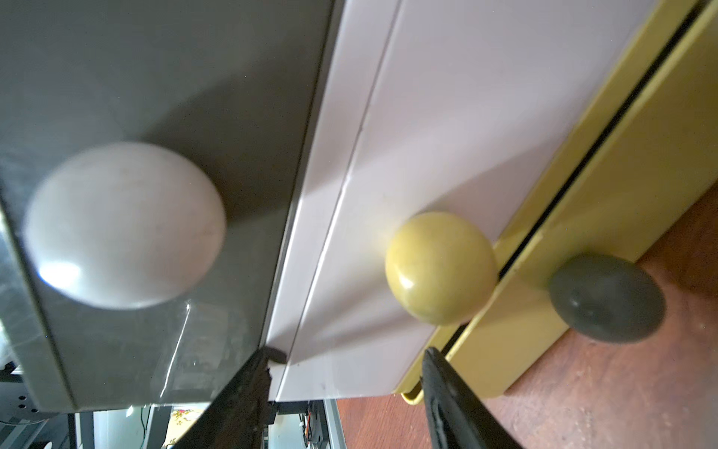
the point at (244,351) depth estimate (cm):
9.7
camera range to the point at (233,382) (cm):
7.7
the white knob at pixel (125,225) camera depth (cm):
4.7
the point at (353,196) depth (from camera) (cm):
6.8
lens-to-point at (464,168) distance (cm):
6.7
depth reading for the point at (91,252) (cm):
4.5
